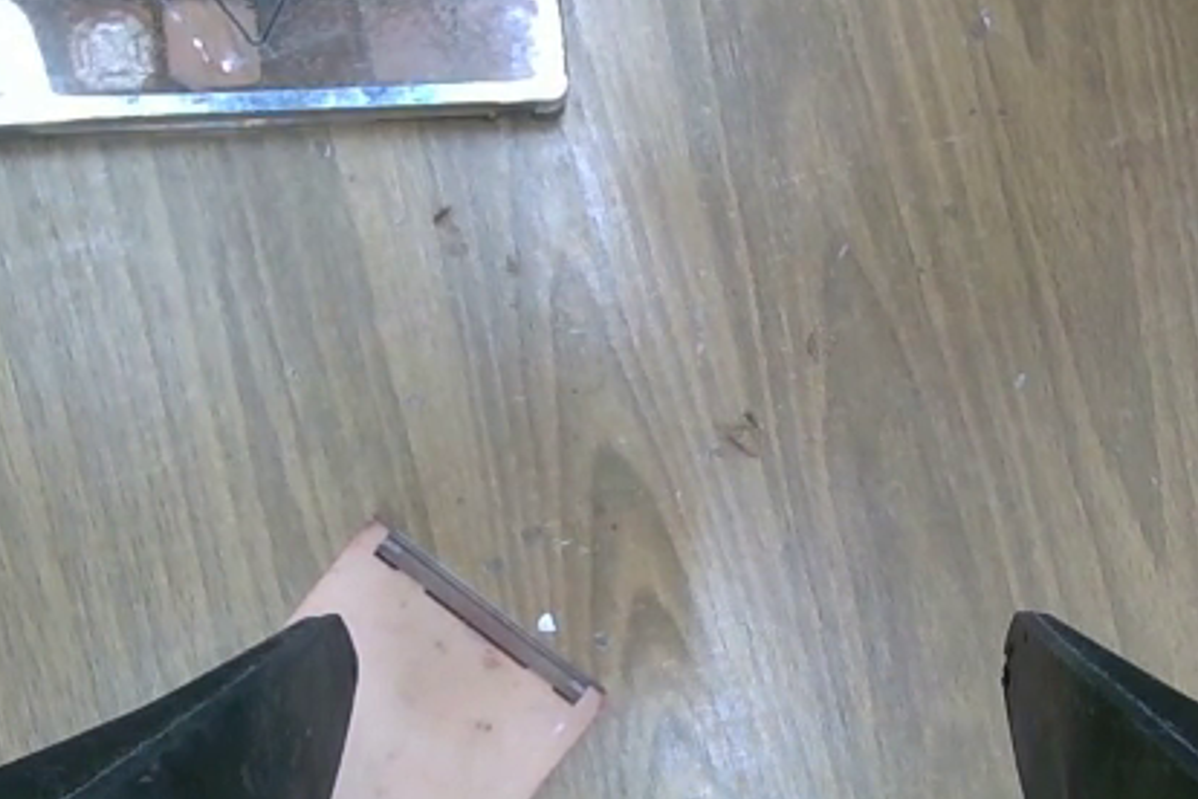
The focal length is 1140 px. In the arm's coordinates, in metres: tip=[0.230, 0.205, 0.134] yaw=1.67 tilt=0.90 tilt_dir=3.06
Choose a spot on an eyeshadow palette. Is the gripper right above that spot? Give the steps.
Eyeshadow palette: at (91, 1)
Spot straight below the gripper: (581, 580)
Error right in the picture ~ -0.103 m
Error up in the picture ~ 0.124 m
Picture right, in the arm's axes = (cos(yaw), sin(yaw)) = (cos(1.67), sin(1.67)) = (-0.099, 0.995)
Picture up, in the arm's axes = (-sin(yaw), cos(yaw)) = (-0.995, -0.099)
Move = error right * picture right + error up * picture up = -0.103 * (-0.099, 0.995) + 0.124 * (-0.995, -0.099) = (-0.113, -0.115) m
Goal = tip + move = (0.230, 0.205) + (-0.113, -0.115) = (0.117, 0.090) m
Distance to move = sqrt((-0.113)**2 + (-0.115)**2) = 0.161 m
Lined up (within 0.02 m)? 0.161 >= 0.02, so no
